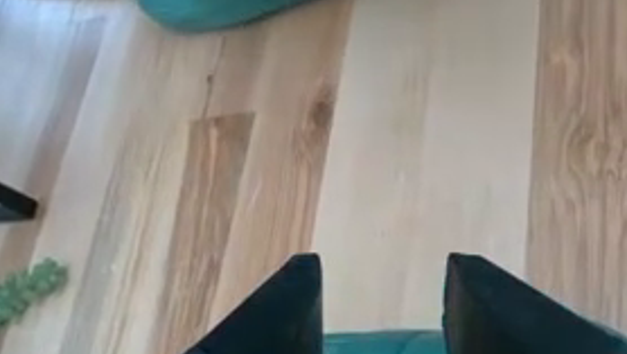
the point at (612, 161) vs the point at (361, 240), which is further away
the point at (361, 240)
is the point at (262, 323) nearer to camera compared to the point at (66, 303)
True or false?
true
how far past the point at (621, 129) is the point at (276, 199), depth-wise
approx. 6.8 cm
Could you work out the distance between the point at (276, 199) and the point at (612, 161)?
approx. 13.8 cm
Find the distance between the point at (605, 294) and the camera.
approx. 22.9 cm
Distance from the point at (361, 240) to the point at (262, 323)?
approx. 20.7 cm
